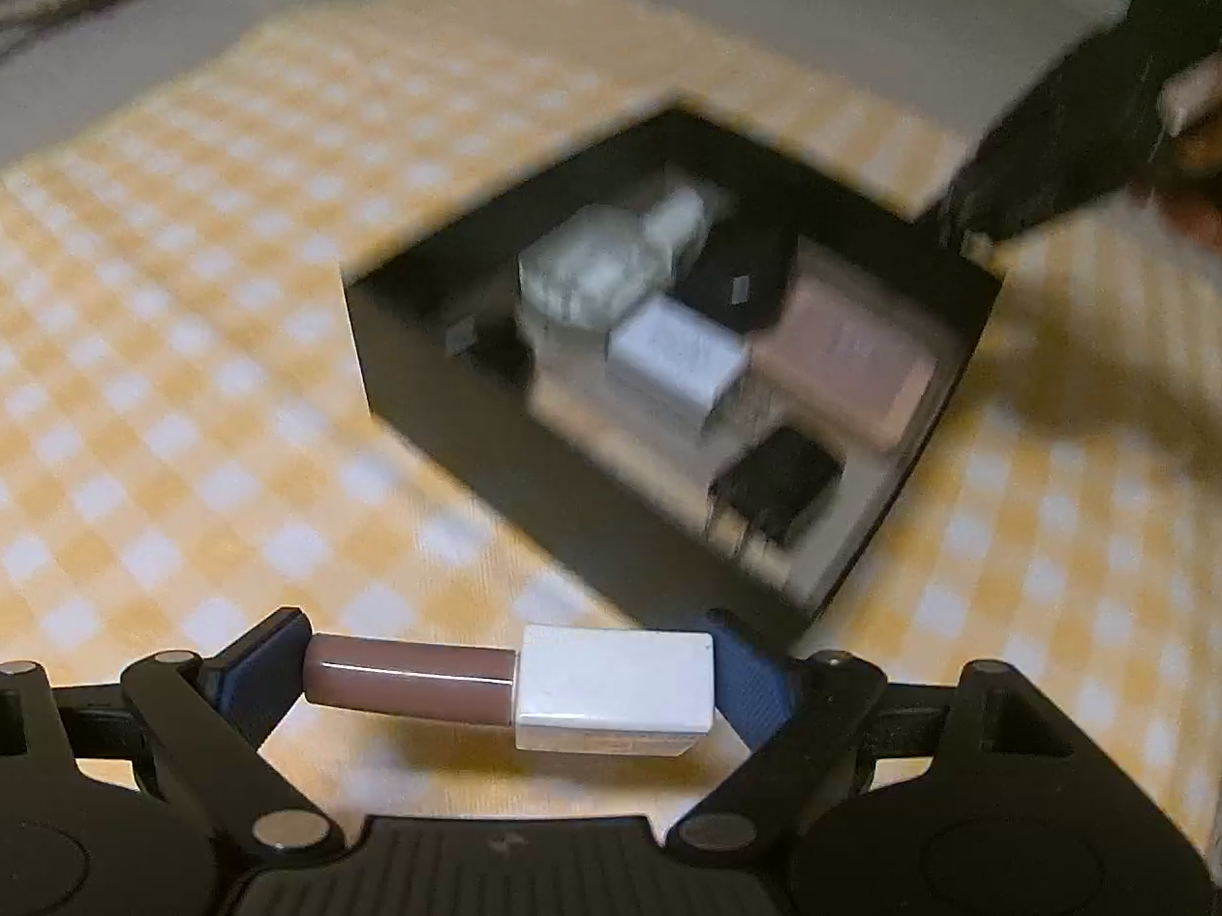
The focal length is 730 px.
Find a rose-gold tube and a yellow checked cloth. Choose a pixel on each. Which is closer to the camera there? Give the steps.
Rose-gold tube: pixel (385, 677), depth ≈ 13.4 cm
Yellow checked cloth: pixel (83, 437), depth ≈ 26.9 cm
Comparison: 13.4 < 26.9
Closer to the camera: rose-gold tube
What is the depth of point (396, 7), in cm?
54.1
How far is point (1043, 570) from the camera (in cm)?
22.8
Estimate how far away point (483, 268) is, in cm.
28.9
